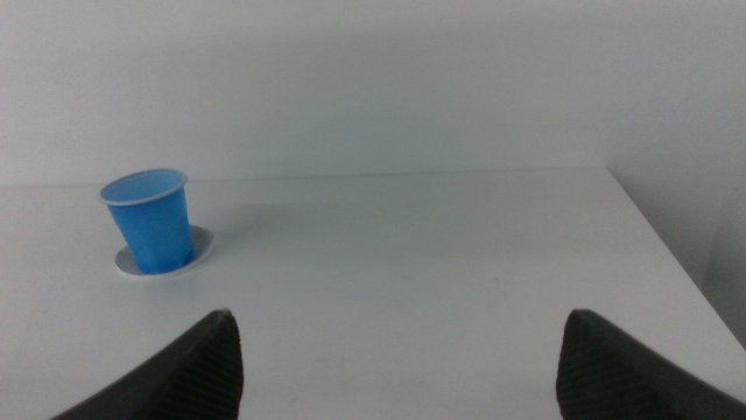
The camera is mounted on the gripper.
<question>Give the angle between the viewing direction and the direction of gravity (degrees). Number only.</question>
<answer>64</answer>
